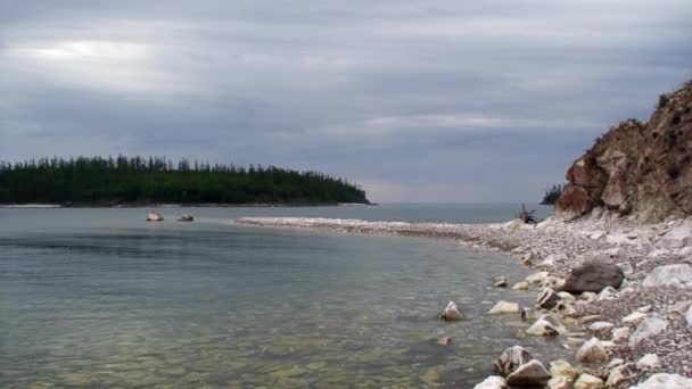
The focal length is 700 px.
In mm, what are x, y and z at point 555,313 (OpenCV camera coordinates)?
(5746, 3255, 19078)

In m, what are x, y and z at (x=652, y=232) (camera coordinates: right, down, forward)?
(15.44, 1.92, 35.09)

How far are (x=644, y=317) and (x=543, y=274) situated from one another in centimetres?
1122

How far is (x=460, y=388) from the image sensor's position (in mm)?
12320

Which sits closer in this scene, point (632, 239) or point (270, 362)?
point (270, 362)

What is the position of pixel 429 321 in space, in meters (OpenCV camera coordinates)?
(2.22, 3.37, 18.50)

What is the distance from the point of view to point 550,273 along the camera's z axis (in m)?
27.9

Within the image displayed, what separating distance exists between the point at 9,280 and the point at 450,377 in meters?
22.5

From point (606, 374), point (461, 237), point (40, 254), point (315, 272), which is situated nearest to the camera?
point (606, 374)

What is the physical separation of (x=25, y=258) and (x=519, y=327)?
31.9 meters

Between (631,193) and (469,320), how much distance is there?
29306mm

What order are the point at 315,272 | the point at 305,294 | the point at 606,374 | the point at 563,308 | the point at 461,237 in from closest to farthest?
the point at 606,374, the point at 563,308, the point at 305,294, the point at 315,272, the point at 461,237

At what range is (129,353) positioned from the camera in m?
15.0

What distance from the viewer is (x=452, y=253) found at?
140ft

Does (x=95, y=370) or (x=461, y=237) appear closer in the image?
(x=95, y=370)

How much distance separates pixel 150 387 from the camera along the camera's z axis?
1241 centimetres

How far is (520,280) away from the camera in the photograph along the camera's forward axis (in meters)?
27.8

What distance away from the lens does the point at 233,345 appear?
15680 millimetres

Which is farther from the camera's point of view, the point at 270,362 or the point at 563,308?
the point at 563,308

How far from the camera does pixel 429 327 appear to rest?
1769 centimetres

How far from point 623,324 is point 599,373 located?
3.80 m

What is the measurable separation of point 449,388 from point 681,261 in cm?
1579

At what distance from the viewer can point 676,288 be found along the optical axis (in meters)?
18.4
